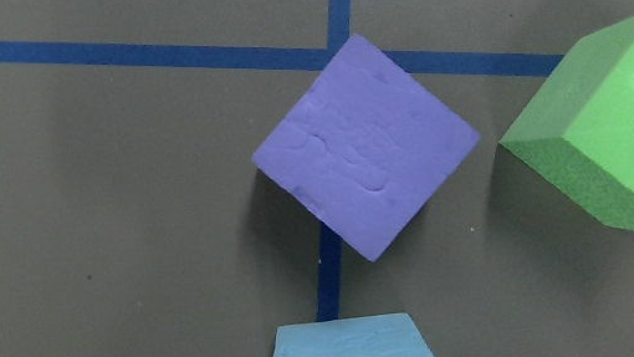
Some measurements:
Operator: I need the width of the top block at pixel column 367, row 144. Measure in centimetres.
Robot: 5.7 centimetres
Operator: What depth does the camera see the top block at pixel column 367, row 144 at in centimetres?
Robot: 20.6 centimetres
